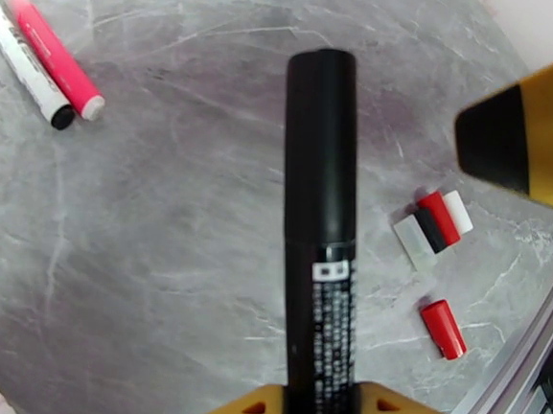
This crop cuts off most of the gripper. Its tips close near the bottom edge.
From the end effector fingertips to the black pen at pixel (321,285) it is 3.5 cm.
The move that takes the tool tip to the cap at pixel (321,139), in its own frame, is 0.3 cm left, 6.0 cm up and 1.4 cm forward.
